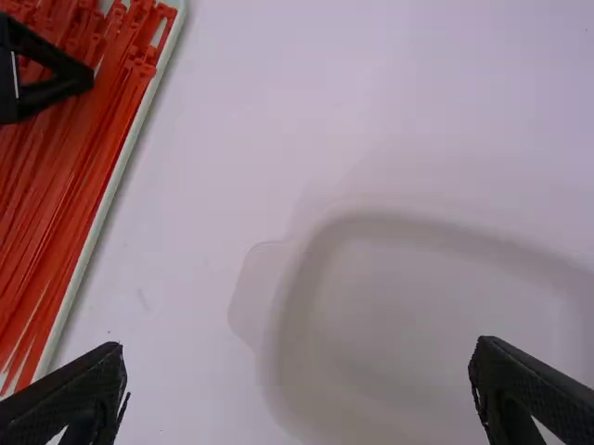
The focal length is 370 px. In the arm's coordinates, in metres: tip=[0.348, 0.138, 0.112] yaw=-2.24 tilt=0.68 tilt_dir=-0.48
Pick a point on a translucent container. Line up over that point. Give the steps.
Translucent container: pixel (417, 307)
Where the gripper would land: (336, 326)
Gap right in the picture ~ 0.051 m
Gap up in the picture ~ 0.013 m
Picture right, in the arm's axes = (cos(yaw), sin(yaw)) = (cos(-2.24), sin(-2.24)) = (-0.620, -0.784)
Picture up, in the arm's axes = (-sin(yaw), cos(yaw)) = (0.784, -0.620)
Move = gap right * picture right + gap up * picture up = 0.051 * (-0.620, -0.784) + 0.013 * (0.784, -0.620) = (-0.021, -0.048) m
Target = tip + move = (0.348, 0.138) + (-0.021, -0.048) = (0.327, 0.090) m
Distance to move = sqrt((-0.021)**2 + (-0.048)**2) = 0.052 m
Lined up before moving (within 0.02 m)? 0.052 >= 0.02, so no
